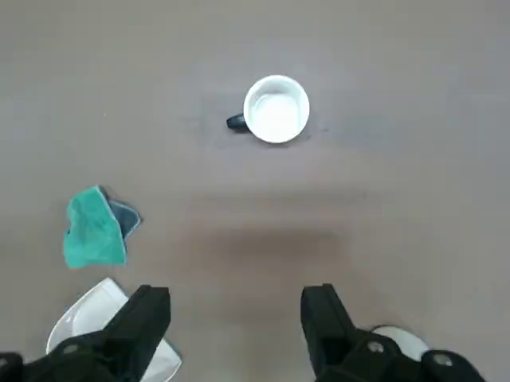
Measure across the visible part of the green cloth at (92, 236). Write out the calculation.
Actual size ≈ 13.7 cm
Endpoints: (89, 188), (95, 264)
Size in the image = √((95 − 89)² + (264 − 188)²) = 76 px
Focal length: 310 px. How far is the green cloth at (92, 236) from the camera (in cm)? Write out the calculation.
Distance from the camera = focal length × actual size ÷ size in the image = 310 × 13.7 ÷ 76 = 55.9 cm
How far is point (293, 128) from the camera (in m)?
0.50
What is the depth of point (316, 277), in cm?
57.9
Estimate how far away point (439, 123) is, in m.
0.53
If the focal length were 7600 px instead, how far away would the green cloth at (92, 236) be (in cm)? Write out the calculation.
Distance from the camera = focal length × actual size ÷ size in the image = 7600 × 13.7 ÷ 76 = 1370.0 cm
